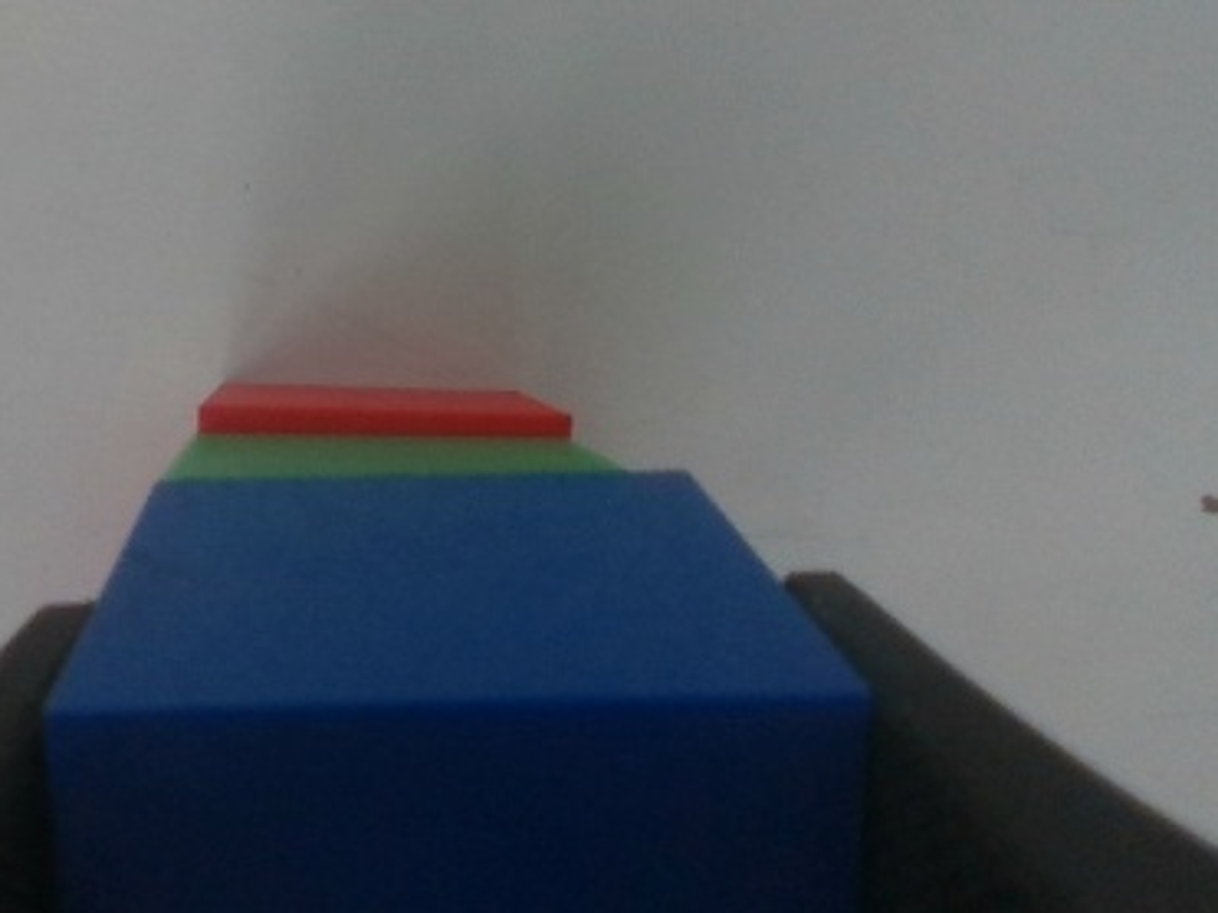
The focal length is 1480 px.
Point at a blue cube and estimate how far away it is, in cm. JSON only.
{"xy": [451, 694], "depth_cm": 10.5}
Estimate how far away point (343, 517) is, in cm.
15.0
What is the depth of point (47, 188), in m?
0.238
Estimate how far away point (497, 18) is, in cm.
25.1
